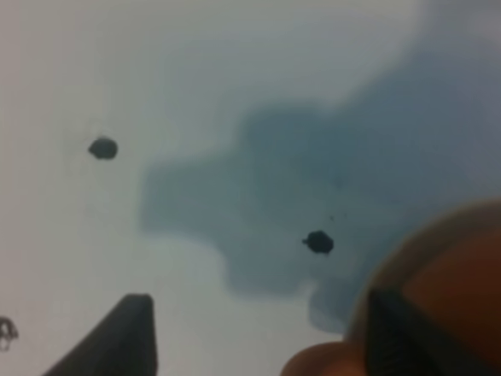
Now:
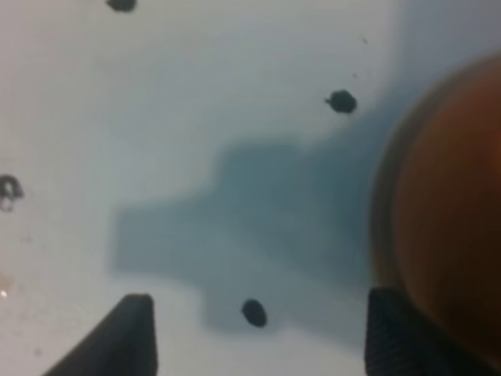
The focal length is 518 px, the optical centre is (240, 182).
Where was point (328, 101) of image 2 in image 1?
[305, 241]
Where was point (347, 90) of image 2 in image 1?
[324, 231]
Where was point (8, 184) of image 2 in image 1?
[3, 325]
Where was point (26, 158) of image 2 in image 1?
[18, 301]
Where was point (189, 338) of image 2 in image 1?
out of view
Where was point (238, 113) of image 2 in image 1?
[218, 254]
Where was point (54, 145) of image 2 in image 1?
[44, 288]
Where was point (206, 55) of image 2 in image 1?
[186, 199]
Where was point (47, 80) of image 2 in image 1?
[36, 227]
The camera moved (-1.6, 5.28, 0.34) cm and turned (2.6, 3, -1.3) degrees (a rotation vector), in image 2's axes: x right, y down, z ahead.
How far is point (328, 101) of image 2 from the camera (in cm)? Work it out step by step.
Match in image 1: (305, 241)
Lens distortion: small
With the camera's turn undone = (305, 241) rotated by (-2.6, -3, 1.3) degrees = (276, 266)
Parallax in y = 266 - 101 = 165 px
Pixels from centre = 266 - 182 = 84 px
Depth = (focal length · move down - pixels from centre · move ahead) / parallax = (518 · 5.28 - 84 · 0.34) / 165 = (2735.04 - 28.56) / 165 = 2706.48 / 165 = 16.4 cm
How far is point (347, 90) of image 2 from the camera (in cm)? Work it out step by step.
Match in image 1: (324, 231)
Lens distortion: small
With the camera's turn undone = (324, 231) rotated by (-2.6, -3, 1.3) degrees = (295, 256)
Parallax in y = 256 - 90 = 166 px
Pixels from centre = 256 - 182 = 74 px
Depth = (focal length · move down - pixels from centre · move ahead) / parallax = (518 · 5.28 - 74 · 0.34) / 166 = (2735.04 - 25.16) / 166 = 2709.88 / 166 = 16.3 cm
